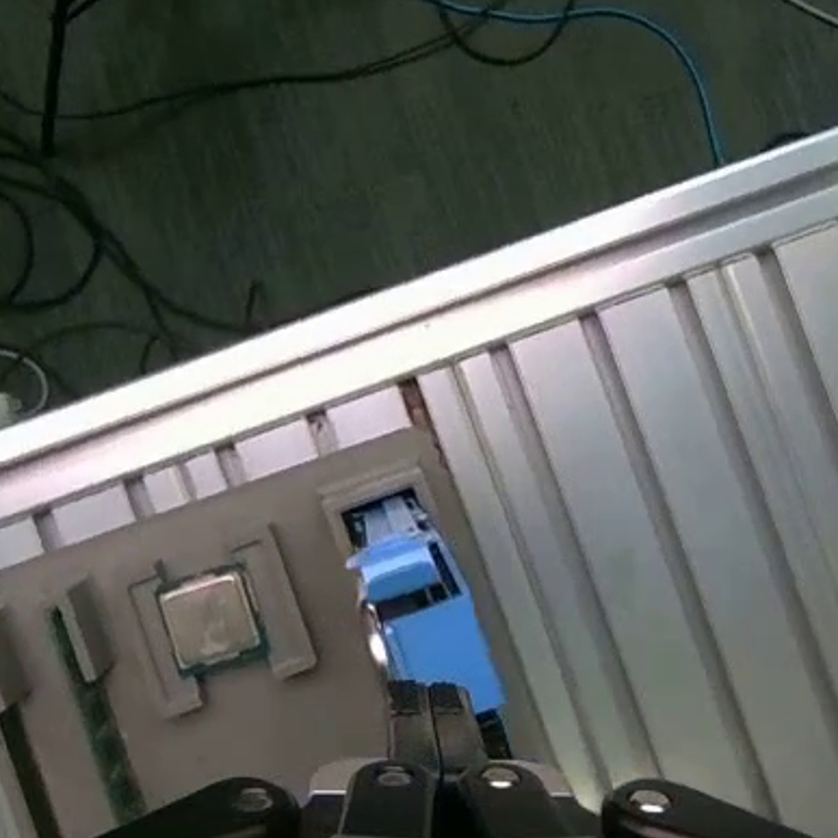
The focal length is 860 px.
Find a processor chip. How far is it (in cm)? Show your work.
Position in the image: (208, 613)
Endpoints: (197, 577), (223, 664)
Size in pixels = √((223 − 197)² + (664 − 577)²) = 91 px
Physical size ≈ 3.5 cm
Distance = focal length × physical size ÷ size in pixels = 860 × 3.5 ÷ 91 = 33.1 cm
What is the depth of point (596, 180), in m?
1.210
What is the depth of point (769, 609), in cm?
35.4
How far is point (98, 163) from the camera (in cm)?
120.6
